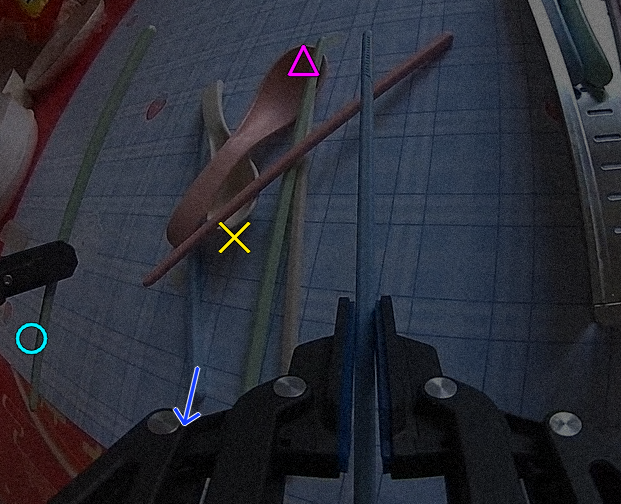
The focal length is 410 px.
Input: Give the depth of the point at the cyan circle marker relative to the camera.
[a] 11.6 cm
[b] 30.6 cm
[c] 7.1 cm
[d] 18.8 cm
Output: [b] 30.6 cm
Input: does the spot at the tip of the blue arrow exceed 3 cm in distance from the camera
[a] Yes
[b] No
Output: [a] Yes
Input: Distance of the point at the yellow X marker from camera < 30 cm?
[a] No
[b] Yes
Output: [b] Yes
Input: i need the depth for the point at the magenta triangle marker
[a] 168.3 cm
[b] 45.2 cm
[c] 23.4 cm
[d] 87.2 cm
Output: [c] 23.4 cm
